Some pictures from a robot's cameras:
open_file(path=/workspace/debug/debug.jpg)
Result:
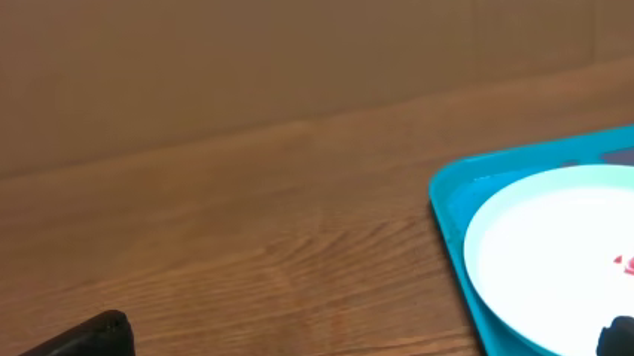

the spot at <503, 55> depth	0.577 meters
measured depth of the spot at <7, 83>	0.619 meters
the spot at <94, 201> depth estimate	0.554 meters
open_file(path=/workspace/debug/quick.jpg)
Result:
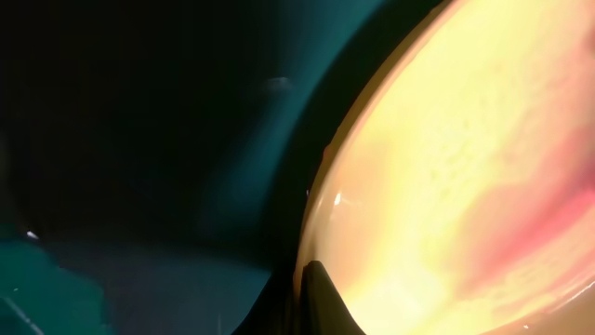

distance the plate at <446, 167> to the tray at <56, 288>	0.118 meters
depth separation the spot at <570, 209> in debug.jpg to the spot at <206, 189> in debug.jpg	0.177 meters
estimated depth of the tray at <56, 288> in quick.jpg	0.084 meters
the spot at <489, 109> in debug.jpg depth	0.523 meters
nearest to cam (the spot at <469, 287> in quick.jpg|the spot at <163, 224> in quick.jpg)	The spot at <163, 224> in quick.jpg
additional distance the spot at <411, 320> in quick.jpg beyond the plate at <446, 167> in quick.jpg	0.027 meters
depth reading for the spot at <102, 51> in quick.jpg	0.061 meters
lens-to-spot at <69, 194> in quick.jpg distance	0.073 meters
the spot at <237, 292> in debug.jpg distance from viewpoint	0.368 meters
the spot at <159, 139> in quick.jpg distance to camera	0.072 meters
